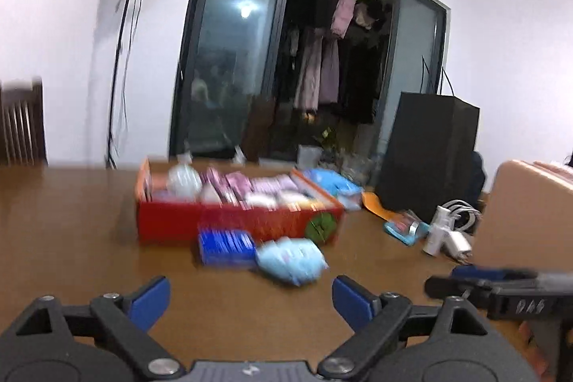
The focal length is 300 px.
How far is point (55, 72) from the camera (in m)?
1.129
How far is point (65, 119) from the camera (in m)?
1.392
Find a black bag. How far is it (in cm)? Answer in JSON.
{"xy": [427, 152], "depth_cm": 60.2}
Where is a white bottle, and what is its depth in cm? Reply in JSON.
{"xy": [438, 231], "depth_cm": 48.9}
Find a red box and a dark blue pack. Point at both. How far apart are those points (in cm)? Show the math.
Red box: at (213, 221), depth ≈ 40.8 cm
Dark blue pack: at (227, 246), depth ≈ 38.4 cm
Gap in the image plane ≈ 3.8 cm
Depth gap = 40.8 - 38.4 = 2.4 cm
Straight-line distance = sqrt(gap in the image plane^2 + depth gap^2) = sqrt(3.8^2 + 2.4^2) = 4.5 cm
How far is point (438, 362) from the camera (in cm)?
5.4
